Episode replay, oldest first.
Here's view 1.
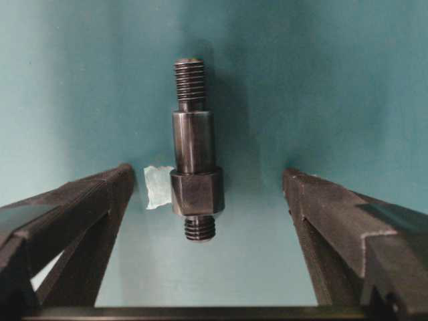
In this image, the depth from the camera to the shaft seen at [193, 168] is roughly 16 cm.
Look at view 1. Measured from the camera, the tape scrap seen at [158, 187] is 17 cm away.
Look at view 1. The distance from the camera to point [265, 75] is 16 cm.
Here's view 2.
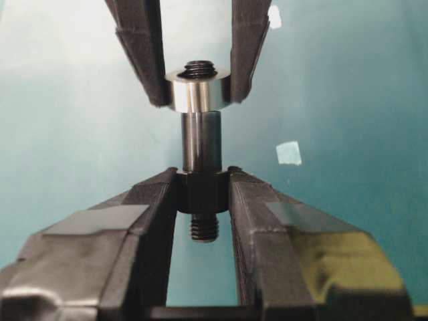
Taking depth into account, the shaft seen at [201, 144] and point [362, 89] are 12 cm apart.
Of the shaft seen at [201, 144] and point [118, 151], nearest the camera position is the shaft seen at [201, 144].
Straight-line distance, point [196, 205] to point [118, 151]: 10 cm.
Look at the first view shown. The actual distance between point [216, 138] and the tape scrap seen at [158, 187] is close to 3 cm.
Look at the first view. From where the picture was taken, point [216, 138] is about 16 cm away.
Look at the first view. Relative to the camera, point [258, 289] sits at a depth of 18 cm.
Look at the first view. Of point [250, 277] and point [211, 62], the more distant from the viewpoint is point [250, 277].
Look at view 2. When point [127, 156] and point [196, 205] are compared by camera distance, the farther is point [127, 156].
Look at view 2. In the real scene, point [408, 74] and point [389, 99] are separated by 2 cm, point to point.
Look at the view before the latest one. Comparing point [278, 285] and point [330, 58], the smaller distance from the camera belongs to point [330, 58].
